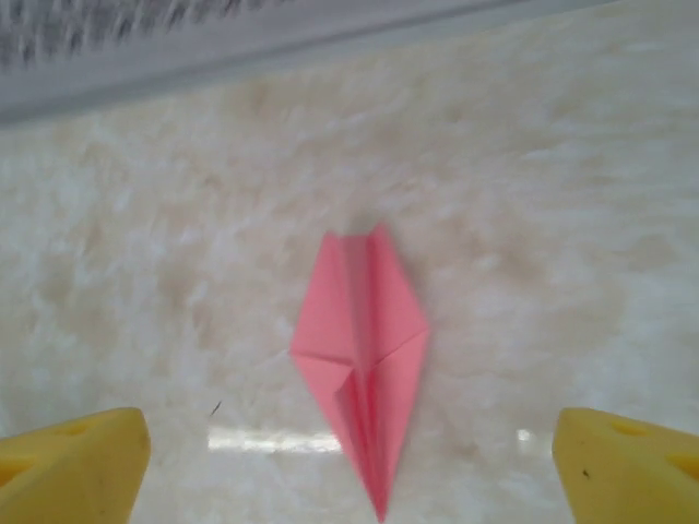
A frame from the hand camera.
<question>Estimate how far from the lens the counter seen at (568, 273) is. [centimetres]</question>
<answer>30.1 centimetres</answer>
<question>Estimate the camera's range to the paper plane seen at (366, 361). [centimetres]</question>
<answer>30.6 centimetres</answer>
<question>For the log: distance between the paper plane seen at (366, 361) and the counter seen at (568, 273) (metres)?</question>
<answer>0.156 metres</answer>
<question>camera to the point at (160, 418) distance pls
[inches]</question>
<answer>13.3 inches</answer>
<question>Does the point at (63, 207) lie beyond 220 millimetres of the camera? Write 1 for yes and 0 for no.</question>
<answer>1</answer>
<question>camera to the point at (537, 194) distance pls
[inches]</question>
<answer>12.7 inches</answer>
